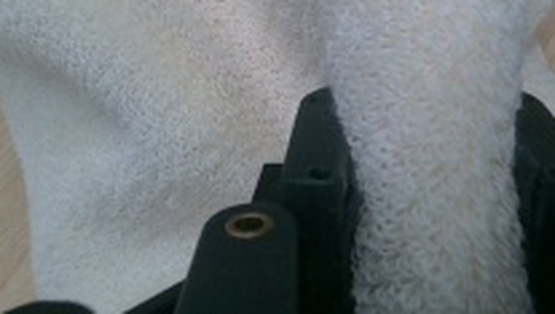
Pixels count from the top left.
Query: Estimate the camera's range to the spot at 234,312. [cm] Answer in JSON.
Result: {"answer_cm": 6.0}
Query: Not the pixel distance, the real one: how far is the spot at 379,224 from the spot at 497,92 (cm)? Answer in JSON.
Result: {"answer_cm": 2.8}
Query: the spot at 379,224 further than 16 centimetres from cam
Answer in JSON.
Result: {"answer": false}
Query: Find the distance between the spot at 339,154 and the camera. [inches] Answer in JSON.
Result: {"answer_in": 3.3}
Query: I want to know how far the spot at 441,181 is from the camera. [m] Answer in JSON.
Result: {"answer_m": 0.082}
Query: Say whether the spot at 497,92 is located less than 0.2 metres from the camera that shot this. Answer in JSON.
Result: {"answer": true}
